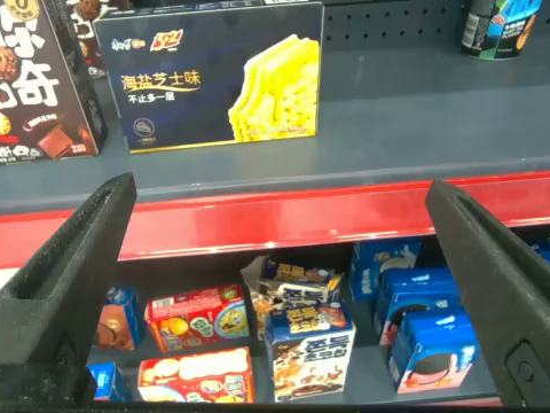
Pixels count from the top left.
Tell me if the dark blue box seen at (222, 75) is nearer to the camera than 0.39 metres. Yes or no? yes
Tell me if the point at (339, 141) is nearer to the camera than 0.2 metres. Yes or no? no
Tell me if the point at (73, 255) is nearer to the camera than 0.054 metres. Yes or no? no
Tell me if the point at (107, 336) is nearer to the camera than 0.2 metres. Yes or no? no
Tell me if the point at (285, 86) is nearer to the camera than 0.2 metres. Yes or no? no
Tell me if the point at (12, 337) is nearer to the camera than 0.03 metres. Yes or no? no
